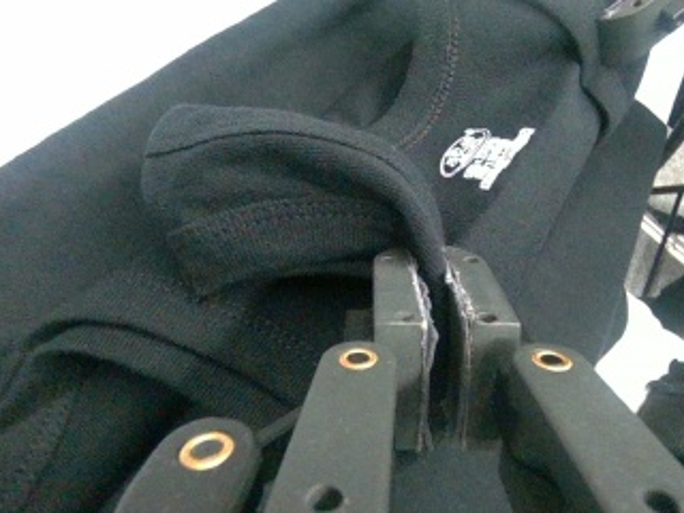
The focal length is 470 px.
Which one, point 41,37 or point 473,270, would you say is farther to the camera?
point 41,37

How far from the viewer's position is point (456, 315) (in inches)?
3.33

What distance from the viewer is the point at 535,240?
158 mm

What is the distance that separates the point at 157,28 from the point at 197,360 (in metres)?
0.143

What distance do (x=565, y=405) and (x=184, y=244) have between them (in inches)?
3.43

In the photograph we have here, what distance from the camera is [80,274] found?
0.127m

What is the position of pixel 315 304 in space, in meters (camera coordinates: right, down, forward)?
(-0.007, 0.013, 0.131)

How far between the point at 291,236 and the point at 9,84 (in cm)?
12.0

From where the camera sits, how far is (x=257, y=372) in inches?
4.35

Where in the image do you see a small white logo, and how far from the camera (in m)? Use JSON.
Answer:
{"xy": [488, 157], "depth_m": 0.158}

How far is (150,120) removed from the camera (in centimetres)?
16.3

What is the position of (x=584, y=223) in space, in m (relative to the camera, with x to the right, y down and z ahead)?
(0.121, -0.017, 0.222)

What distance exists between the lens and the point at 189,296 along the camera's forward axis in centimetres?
12.1

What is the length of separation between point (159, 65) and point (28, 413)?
132 millimetres

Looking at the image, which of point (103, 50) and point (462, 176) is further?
point (103, 50)

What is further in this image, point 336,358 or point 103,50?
point 103,50

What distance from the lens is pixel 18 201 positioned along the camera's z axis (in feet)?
0.447

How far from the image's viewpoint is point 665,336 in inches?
12.65
